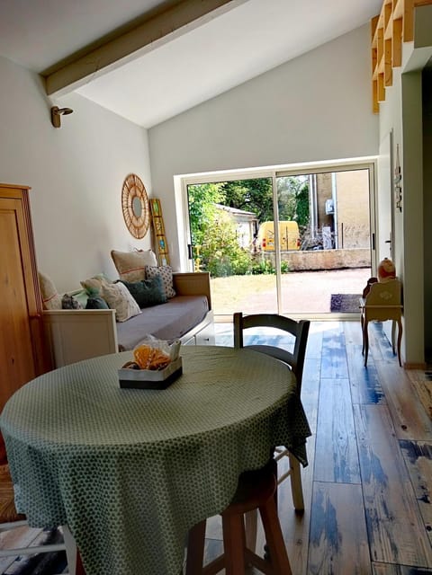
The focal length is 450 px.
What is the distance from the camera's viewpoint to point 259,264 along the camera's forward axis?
5.73m

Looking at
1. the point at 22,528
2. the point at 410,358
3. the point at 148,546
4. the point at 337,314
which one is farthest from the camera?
the point at 337,314

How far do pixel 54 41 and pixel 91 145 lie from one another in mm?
1164

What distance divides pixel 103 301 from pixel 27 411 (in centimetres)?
209

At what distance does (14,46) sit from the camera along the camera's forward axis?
118 inches

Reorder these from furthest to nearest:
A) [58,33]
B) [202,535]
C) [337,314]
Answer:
[337,314]
[58,33]
[202,535]

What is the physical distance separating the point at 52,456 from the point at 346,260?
4.83m

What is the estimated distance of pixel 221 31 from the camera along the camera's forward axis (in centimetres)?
384

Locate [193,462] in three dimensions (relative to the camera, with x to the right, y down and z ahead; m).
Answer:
(-0.05, 0.43, 1.11)

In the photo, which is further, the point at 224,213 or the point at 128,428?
the point at 224,213

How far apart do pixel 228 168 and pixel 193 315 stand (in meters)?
2.14

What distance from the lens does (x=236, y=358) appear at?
173 cm

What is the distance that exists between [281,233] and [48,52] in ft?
10.8

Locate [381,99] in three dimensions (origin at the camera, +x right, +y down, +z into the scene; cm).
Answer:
(161, -184, 439)

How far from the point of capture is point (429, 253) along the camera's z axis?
4012 millimetres

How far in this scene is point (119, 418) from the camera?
1.22 meters

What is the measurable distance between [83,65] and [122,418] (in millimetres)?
3086

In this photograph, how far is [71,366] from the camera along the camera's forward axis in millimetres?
1765

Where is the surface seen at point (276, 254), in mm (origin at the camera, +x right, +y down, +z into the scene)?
(760, -411, 5629)

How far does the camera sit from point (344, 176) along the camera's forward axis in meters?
5.33

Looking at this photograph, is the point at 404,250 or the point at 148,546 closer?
the point at 148,546

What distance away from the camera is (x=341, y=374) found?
361 cm

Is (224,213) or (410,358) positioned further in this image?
(224,213)
